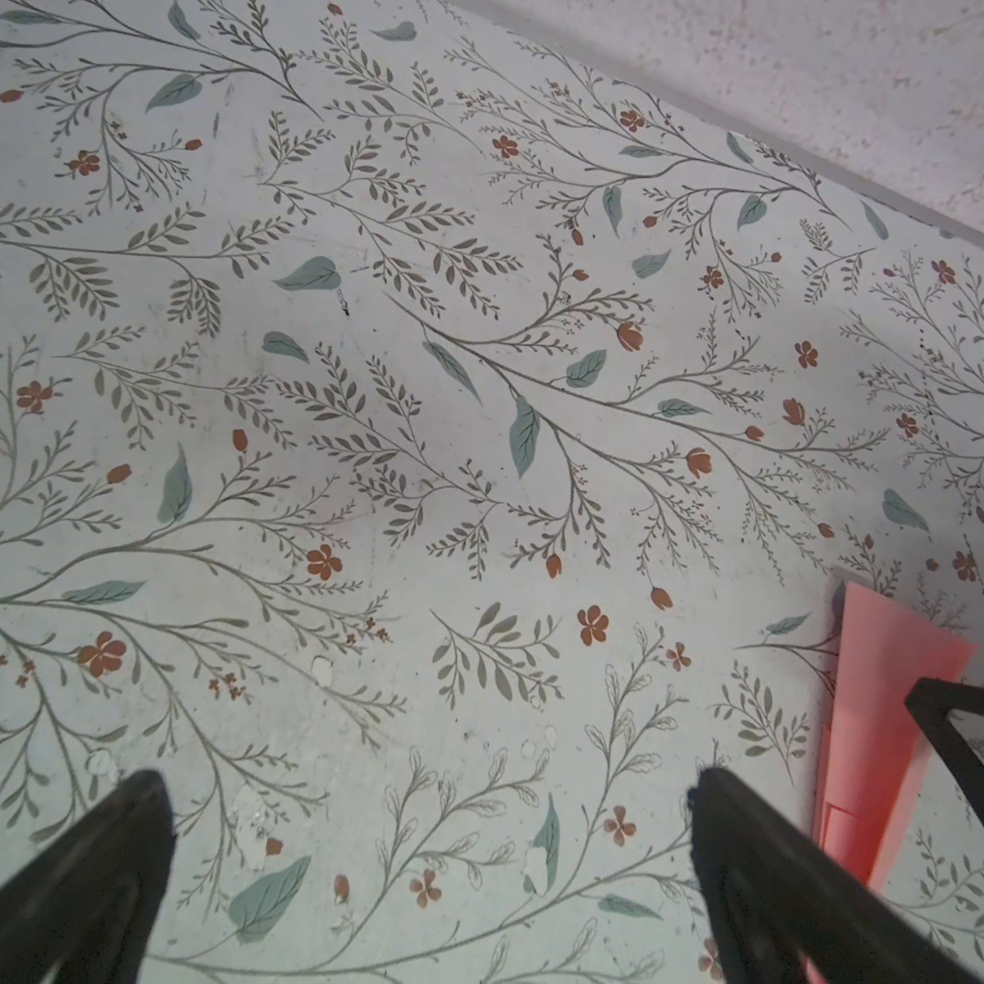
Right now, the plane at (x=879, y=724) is 28.4 cm from the gripper tips.
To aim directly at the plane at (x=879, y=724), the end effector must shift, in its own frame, down.
